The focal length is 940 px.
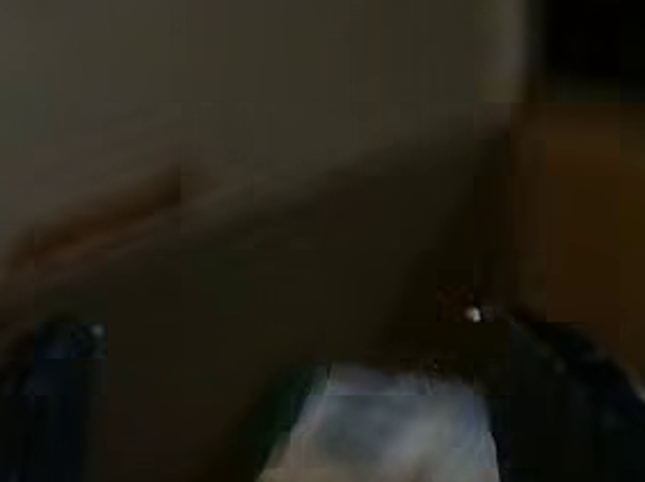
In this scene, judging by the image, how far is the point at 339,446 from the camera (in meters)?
0.350

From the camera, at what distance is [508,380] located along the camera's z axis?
105mm

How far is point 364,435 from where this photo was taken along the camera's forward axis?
13.55 inches

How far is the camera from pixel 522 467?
10.2cm

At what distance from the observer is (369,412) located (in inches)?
13.71

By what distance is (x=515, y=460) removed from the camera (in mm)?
104

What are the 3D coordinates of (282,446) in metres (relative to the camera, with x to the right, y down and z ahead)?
(-0.017, 0.082, 0.379)

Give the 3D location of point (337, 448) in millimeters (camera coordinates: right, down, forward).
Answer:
(5, 76, 350)

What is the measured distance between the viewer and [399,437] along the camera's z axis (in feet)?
1.123

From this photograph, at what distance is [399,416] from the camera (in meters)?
0.346

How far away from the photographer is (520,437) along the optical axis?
103 mm

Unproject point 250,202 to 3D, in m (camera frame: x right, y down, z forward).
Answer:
(-0.030, -0.016, 0.386)
